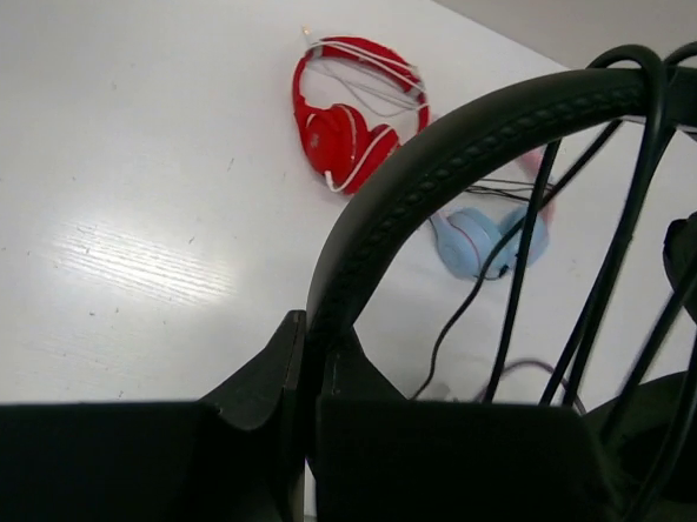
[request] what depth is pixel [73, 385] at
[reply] 48.1 cm
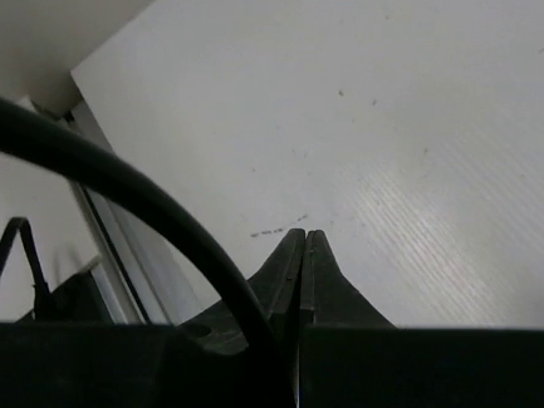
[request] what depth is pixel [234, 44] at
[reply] 39.4 cm
